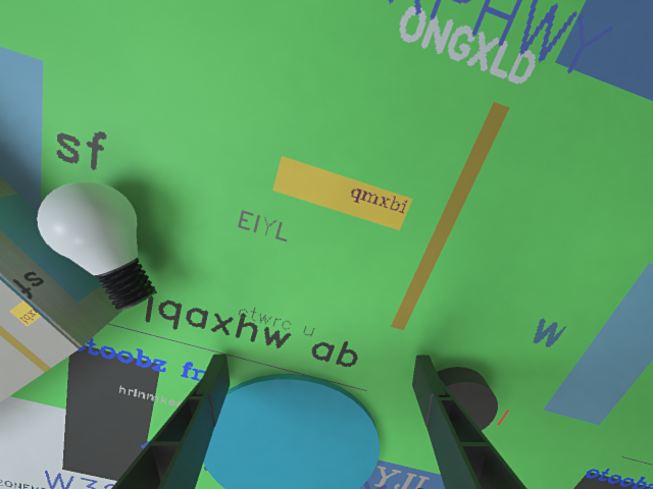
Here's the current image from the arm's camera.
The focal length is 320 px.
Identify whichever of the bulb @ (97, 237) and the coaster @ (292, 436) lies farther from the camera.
The coaster.
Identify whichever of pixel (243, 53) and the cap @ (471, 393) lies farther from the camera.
The cap @ (471, 393).
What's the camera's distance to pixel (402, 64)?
About 12.0 cm.
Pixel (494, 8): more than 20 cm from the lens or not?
No.
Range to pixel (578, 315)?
About 15.7 cm.
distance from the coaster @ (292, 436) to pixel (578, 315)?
About 16.2 cm.
